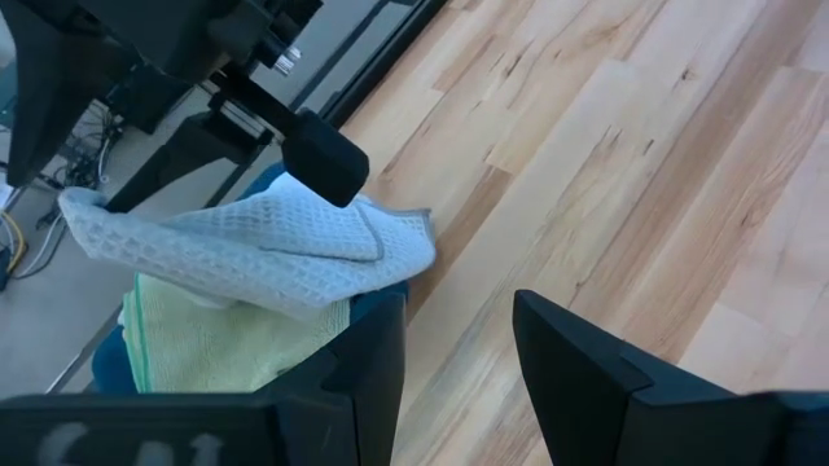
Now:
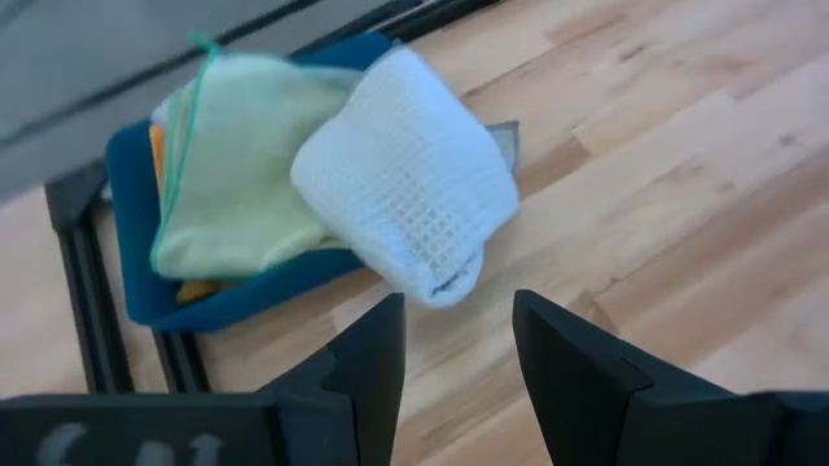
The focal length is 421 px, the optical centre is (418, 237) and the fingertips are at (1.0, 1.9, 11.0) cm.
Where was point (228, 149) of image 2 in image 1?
[183, 324]
